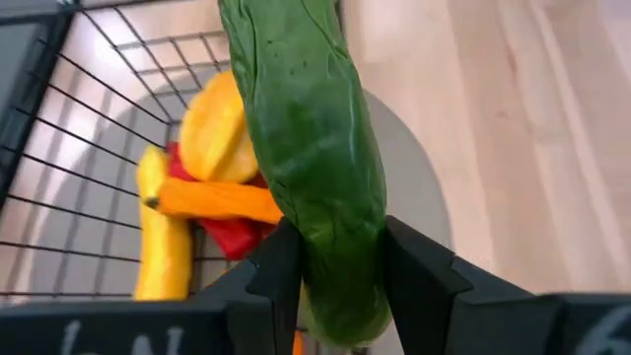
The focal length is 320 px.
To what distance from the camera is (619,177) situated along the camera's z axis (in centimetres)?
25.7

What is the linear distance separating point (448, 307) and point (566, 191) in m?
0.267

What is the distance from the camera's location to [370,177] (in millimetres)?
85

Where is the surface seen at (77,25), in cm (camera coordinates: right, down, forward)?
(-31.2, -19.9, 41.6)

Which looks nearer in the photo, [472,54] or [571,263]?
[571,263]

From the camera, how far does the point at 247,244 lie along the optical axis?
0.816 ft

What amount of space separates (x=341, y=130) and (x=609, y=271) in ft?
0.899

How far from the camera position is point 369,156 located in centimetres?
8.4

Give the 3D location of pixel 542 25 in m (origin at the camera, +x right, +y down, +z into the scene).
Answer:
(0.229, -0.153, 0.318)

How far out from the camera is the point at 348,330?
10.1cm

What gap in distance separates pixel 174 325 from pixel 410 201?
25.7 cm

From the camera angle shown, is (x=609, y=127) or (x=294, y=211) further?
(x=609, y=127)

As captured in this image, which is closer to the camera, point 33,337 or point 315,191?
point 33,337

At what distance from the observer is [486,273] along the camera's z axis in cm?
6.8

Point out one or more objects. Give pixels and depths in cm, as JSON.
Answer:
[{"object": "banana", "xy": [161, 247], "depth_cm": 24.8}, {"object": "cucumber", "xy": [313, 168], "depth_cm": 8.2}, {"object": "yellow starfruit", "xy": [219, 128], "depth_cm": 24.6}]

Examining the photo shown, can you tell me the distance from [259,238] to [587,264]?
250 mm

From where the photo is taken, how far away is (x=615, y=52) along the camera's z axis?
296 mm

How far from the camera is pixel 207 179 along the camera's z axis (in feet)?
0.822
